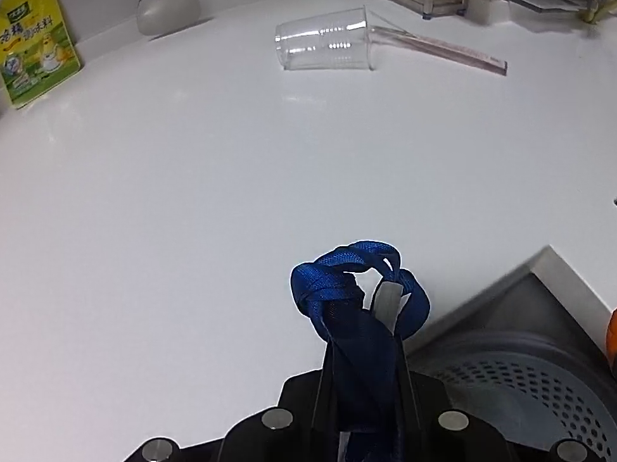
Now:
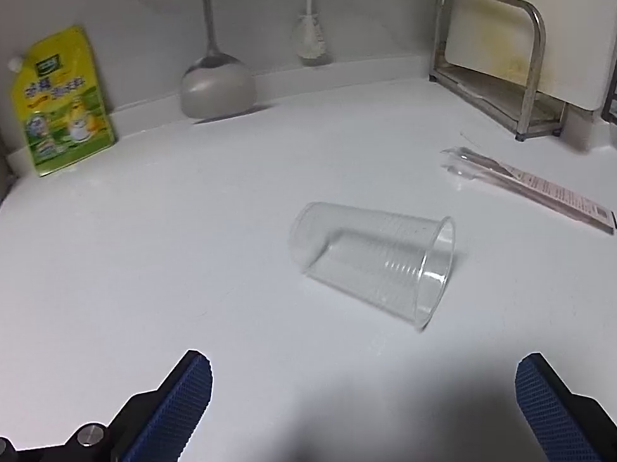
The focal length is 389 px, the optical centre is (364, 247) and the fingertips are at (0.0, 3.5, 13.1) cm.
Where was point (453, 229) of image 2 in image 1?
[371, 89]
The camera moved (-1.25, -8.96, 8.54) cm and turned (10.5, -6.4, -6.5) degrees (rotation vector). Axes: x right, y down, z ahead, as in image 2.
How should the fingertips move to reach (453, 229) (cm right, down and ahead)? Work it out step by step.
Match in image 1: (371, 89)
Lens distortion: too large to triangulate
Depth ≈ 31.4 cm
Right of the camera = (x - centre x) * depth / focal length = (453 - 364) * 31.4 / 389 = 7.2 cm
Down from the camera = (y - centre y) * depth / focal length = (229 - 247) * 31.4 / 389 = -1.5 cm
Offset = (right, down, depth) - fingertips = (7.2, -1.5, 31.4) - (0.0, 3.5, 13.1) = (7.2, -5.0, 18.3) cm
Between the fingers? no
